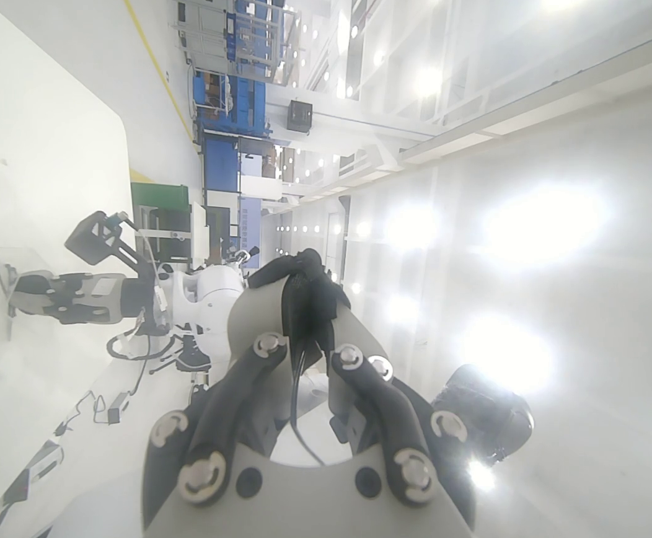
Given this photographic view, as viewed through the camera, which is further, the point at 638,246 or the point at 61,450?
the point at 638,246

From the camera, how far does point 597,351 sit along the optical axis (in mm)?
5105

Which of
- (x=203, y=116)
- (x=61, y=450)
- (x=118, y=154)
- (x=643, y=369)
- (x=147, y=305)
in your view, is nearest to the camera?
(x=147, y=305)

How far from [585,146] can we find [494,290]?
9.979ft

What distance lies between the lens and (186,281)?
414 mm

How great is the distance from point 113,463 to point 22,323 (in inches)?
110.57

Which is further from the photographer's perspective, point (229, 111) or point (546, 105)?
point (229, 111)

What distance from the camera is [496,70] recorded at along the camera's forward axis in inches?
246.67

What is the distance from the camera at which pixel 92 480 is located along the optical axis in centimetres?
190.2

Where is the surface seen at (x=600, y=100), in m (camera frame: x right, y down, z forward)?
(4.461, -2.716, 4.874)

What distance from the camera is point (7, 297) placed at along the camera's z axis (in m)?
0.350

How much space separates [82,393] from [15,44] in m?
0.574

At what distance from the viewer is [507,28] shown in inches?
235.53

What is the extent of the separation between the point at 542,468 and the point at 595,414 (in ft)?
5.044

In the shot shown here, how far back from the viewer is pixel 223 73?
18.203 ft

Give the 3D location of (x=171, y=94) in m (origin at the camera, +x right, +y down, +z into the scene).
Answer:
(-2.356, -2.625, 4.291)

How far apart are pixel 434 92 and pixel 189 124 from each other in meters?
6.265

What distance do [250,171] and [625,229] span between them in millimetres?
7919

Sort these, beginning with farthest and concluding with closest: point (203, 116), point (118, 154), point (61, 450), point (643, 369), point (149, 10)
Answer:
point (203, 116) → point (643, 369) → point (149, 10) → point (61, 450) → point (118, 154)

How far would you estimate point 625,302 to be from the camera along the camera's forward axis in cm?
480.8

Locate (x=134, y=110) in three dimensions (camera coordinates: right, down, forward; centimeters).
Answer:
(-196.1, -160.0, 284.6)

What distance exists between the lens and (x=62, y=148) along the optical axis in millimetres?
478

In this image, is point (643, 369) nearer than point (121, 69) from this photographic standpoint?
No
